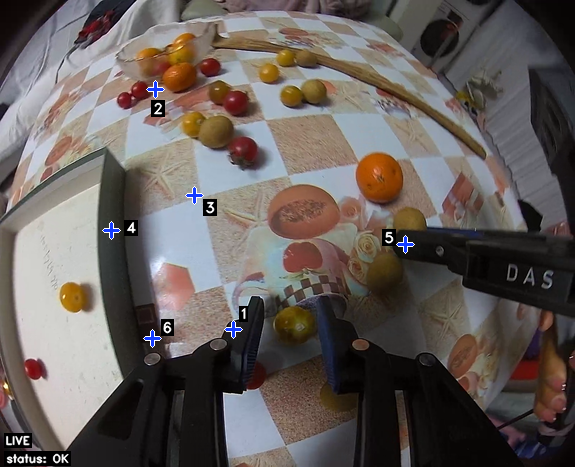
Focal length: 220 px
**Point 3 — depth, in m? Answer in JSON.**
{"answer_m": 0.147}

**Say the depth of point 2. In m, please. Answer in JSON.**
{"answer_m": 0.171}

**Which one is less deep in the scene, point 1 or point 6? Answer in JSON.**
{"answer": "point 1"}

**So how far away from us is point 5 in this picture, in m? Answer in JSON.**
{"answer_m": 0.124}

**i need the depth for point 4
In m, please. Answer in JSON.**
{"answer_m": 0.112}

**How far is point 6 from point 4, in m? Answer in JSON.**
{"answer_m": 0.077}

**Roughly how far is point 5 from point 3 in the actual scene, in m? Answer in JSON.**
{"answer_m": 0.146}

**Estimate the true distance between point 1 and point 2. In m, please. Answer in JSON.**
{"answer_m": 0.263}

